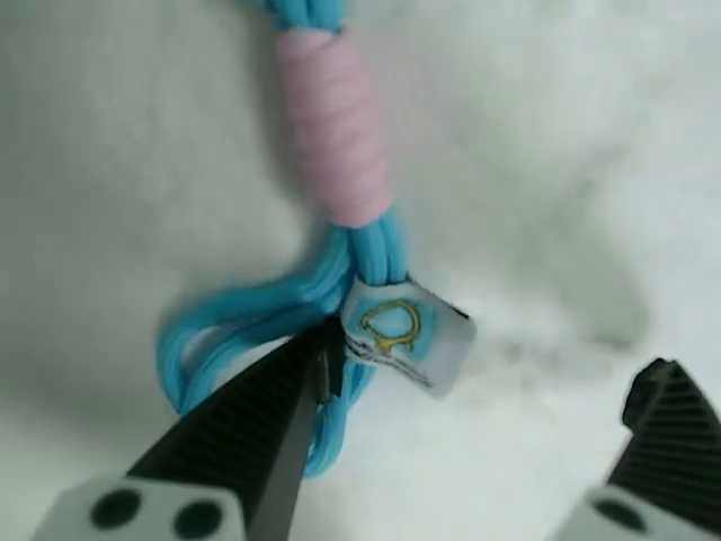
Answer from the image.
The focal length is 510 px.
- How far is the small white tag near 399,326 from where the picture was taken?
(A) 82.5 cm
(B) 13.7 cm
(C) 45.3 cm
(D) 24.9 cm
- (B) 13.7 cm
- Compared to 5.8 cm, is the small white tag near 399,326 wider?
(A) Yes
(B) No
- (B) No
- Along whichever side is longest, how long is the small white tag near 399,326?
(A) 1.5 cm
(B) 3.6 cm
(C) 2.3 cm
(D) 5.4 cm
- (B) 3.6 cm
